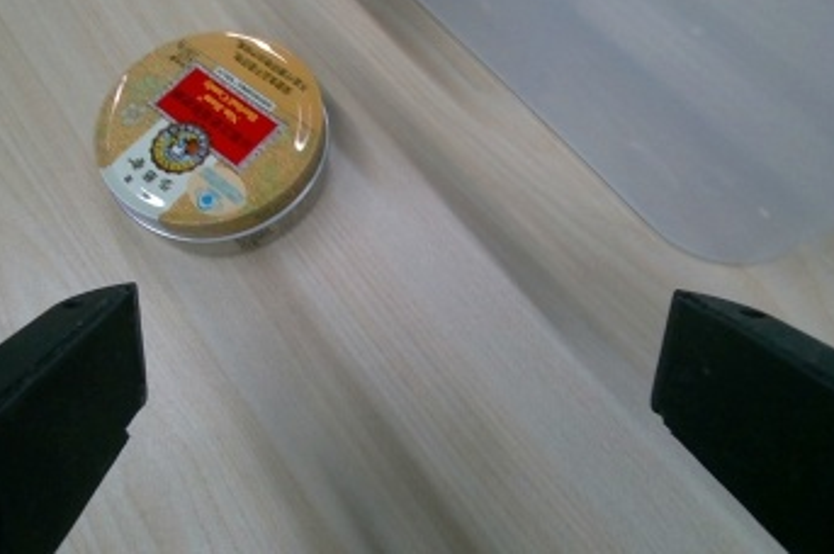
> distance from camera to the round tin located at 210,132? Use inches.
around 6.2 in
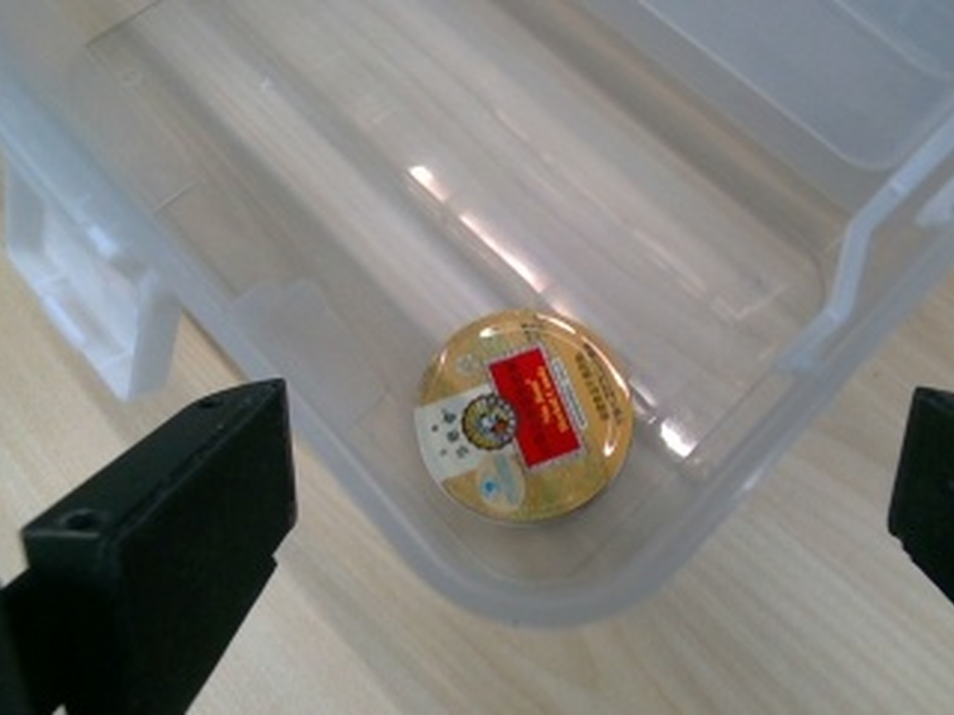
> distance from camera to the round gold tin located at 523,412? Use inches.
around 8.1 in
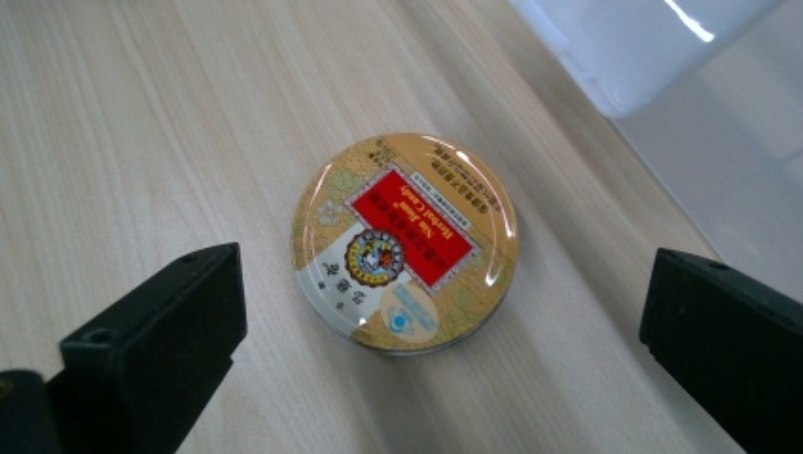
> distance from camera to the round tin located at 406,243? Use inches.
around 5.0 in
